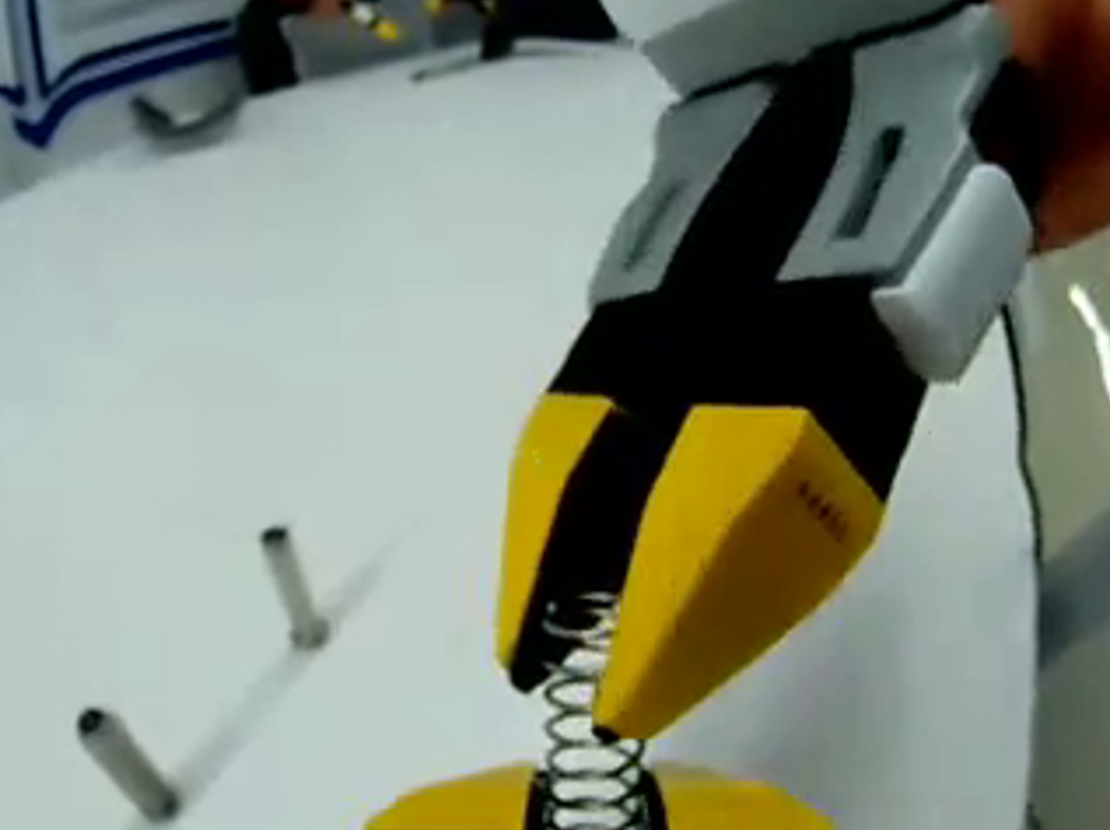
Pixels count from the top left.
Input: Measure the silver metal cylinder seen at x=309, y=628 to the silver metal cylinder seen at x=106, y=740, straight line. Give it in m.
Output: 0.101 metres or so.
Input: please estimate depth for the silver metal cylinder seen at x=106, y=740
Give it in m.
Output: Roughly 0.177 metres.
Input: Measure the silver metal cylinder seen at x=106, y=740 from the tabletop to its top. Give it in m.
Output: Its top is 0.055 metres up.
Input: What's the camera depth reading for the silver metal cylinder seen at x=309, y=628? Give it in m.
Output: About 0.270 metres from the camera.
